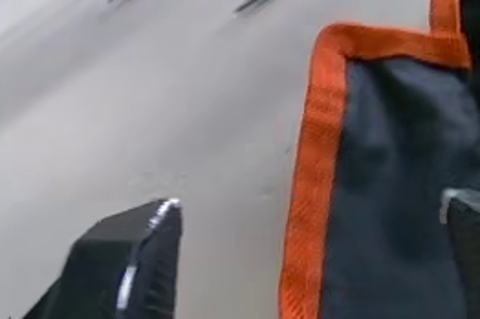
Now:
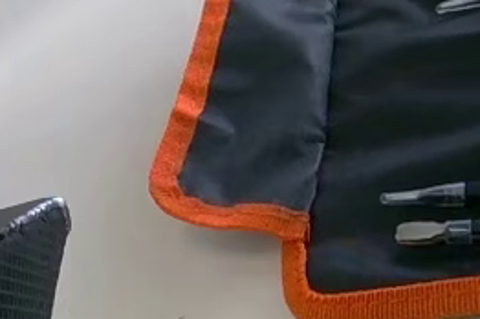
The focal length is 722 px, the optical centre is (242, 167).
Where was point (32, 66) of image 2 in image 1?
[20, 215]
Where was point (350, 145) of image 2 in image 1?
out of view
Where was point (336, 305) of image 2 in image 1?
out of view
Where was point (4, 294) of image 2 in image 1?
on the gripper
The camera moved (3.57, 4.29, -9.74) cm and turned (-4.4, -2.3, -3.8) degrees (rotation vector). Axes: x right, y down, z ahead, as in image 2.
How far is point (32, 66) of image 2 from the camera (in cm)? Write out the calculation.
In image 1: (20, 215)
Lens distortion: small
With the camera's turn undone = (20, 215) rotated by (4.4, 2.3, 3.8) degrees = (51, 146)
Shift in y = 146 - 66 = 80 px
Pixels from centre = 146 - 167 = -21 px
Depth = (focal length × move down - pixels from centre × move ahead) / shift = (722 × 4.29 - (-21) × (-9.74)) / 80 = (3097.38 - 204.54) / 80 = 2892.84 / 80 = 36.2 cm
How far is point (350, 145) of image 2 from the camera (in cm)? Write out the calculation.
In image 1: out of view, so can't triangulate
Depth ≈ 23.7 cm
